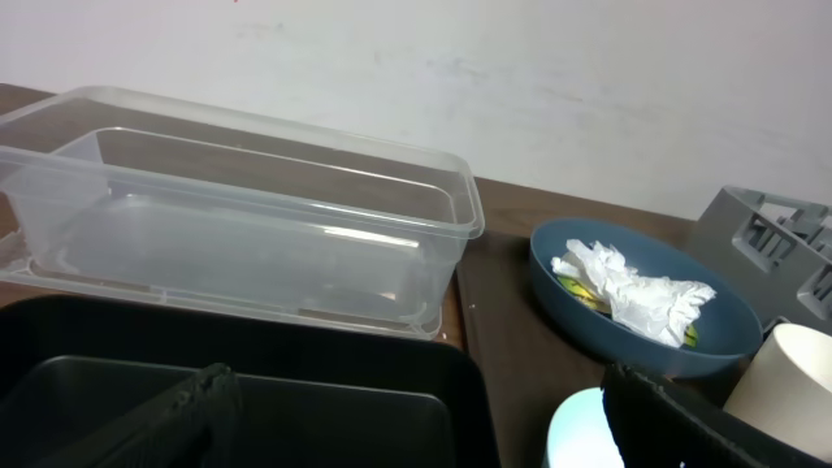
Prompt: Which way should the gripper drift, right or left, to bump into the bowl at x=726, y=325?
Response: right

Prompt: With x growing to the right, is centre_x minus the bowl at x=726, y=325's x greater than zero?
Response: no

